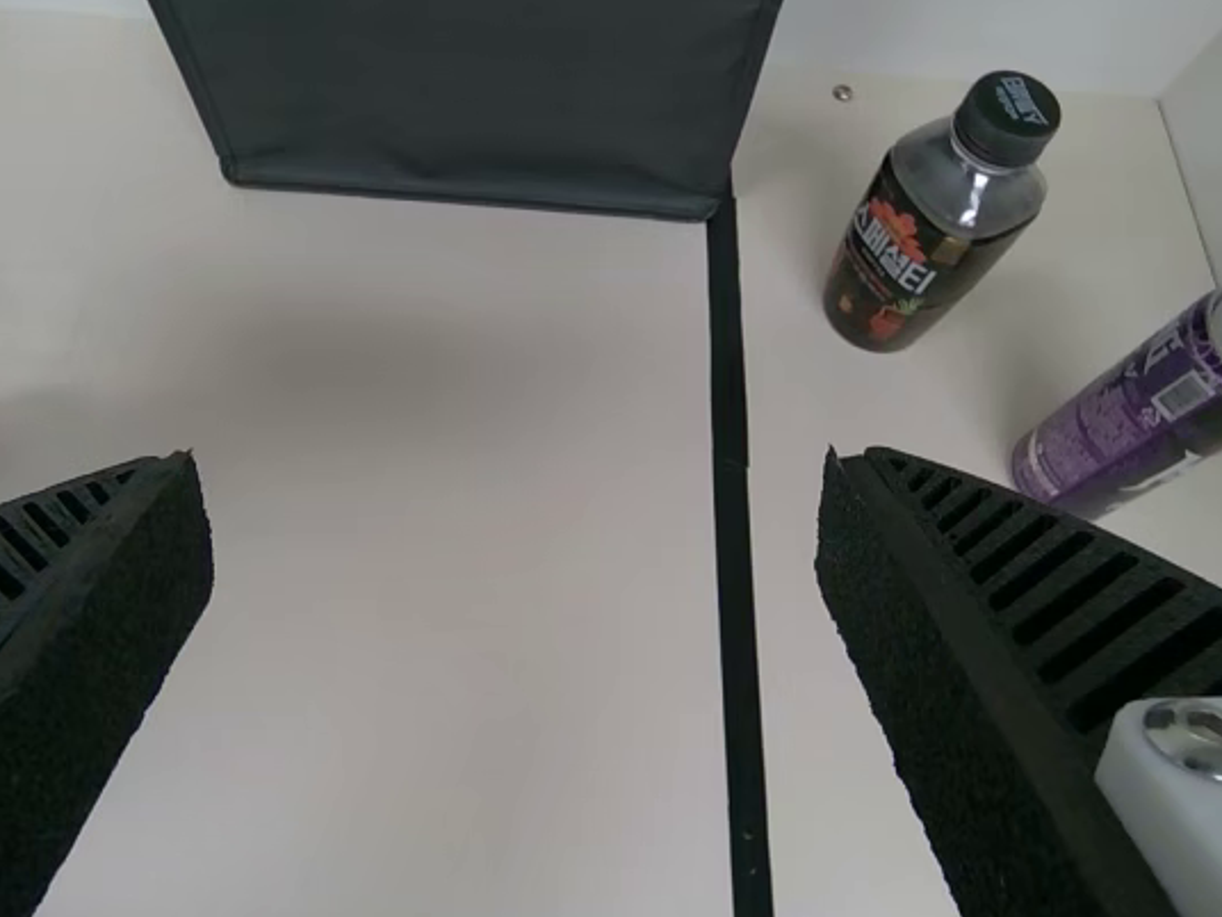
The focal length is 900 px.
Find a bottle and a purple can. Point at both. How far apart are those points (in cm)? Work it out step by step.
Bottle: pixel (954, 192), depth ≈ 40.3 cm
Purple can: pixel (1218, 375), depth ≈ 35.0 cm
Difference in the image plane ≈ 11.9 cm
Depth difference = 40.3 - 35.0 = 5.3 cm
Straight-line distance = sqrt(difference in the image plane^2 + depth difference^2) = sqrt(11.9^2 + 5.3^2) = 13.0 cm
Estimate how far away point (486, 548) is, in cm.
44.6
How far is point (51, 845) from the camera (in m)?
0.08
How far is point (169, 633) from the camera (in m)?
0.10
